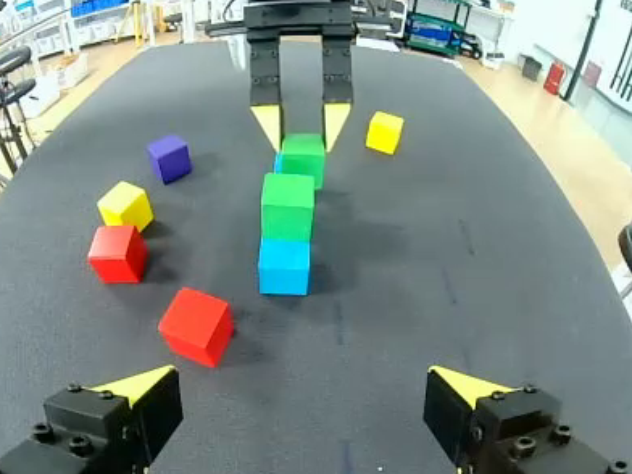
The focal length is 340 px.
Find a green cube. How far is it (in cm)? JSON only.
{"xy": [289, 195], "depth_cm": 19.2}
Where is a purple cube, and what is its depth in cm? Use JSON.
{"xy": [170, 155], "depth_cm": 26.8}
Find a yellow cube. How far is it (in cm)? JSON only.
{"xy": [123, 207], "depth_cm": 21.8}
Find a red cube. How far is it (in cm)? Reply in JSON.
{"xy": [116, 255], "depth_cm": 19.1}
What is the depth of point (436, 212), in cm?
28.5
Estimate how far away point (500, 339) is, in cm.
20.7
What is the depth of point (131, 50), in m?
2.672
